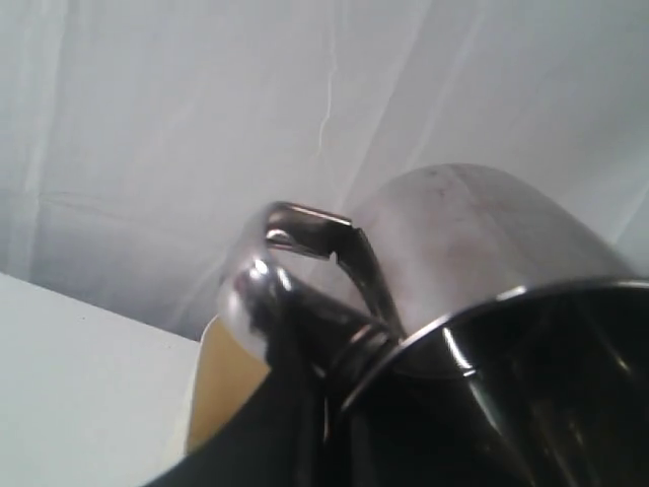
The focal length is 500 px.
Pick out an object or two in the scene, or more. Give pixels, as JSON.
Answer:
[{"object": "cream bin wall", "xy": [225, 391]}, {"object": "steel mug", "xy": [467, 244]}]

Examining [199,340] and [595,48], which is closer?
[595,48]

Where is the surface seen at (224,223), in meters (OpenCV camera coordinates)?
(-0.102, 0.003, 0.520)

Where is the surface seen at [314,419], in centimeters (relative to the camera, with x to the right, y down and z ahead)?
(-0.1, 3.0, 7.5)

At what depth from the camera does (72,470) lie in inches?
14.51

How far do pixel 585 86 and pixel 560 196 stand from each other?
10.1 centimetres

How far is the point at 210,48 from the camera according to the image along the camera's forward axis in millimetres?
438

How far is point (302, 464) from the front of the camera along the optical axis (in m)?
0.063

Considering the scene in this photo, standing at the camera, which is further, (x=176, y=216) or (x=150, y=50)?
(x=176, y=216)

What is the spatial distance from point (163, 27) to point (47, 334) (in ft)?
0.953

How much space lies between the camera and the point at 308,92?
447 mm

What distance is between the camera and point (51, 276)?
571mm

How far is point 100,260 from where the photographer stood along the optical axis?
556 millimetres

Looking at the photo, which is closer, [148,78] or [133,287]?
[148,78]

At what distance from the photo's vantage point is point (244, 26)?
0.428 metres

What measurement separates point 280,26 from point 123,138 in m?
0.188

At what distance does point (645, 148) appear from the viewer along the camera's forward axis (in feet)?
1.458

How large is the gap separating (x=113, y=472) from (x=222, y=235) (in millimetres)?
233
